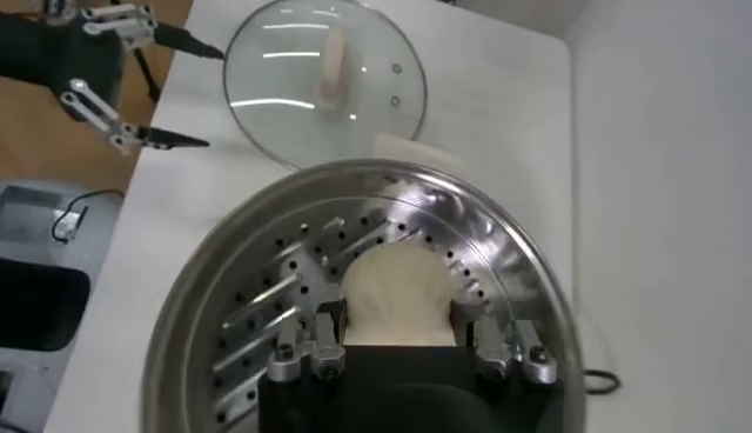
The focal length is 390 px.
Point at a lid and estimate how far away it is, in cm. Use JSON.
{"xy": [324, 77], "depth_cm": 46.9}
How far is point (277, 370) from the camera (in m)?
0.140
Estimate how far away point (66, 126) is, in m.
1.100
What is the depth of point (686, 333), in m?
0.382
